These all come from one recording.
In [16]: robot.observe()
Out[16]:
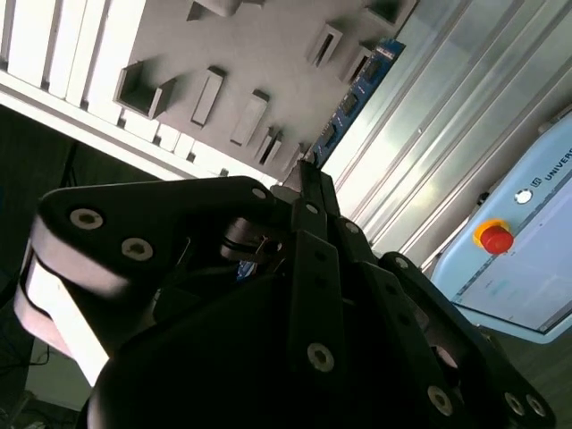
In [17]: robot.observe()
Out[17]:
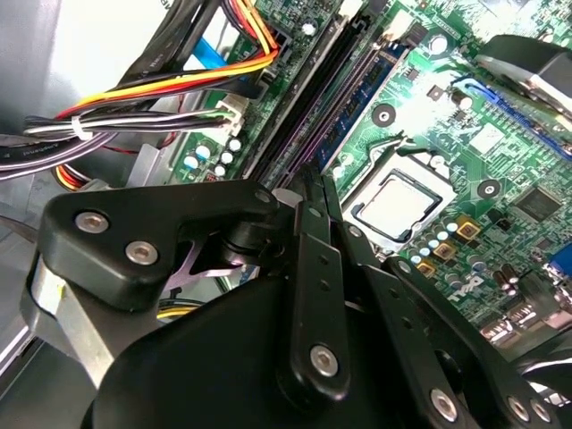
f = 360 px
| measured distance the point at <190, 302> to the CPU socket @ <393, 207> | 5.4 inches |
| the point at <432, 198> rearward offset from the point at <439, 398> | 5.1 inches |
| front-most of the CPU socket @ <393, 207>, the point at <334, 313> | the point at <334, 313> |
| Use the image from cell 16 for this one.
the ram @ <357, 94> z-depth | 6.5 inches |
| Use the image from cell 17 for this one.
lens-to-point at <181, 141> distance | 8.0 inches |
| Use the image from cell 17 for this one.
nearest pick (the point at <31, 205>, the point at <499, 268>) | the point at <31, 205> |
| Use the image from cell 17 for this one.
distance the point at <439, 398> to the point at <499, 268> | 7.5 inches |
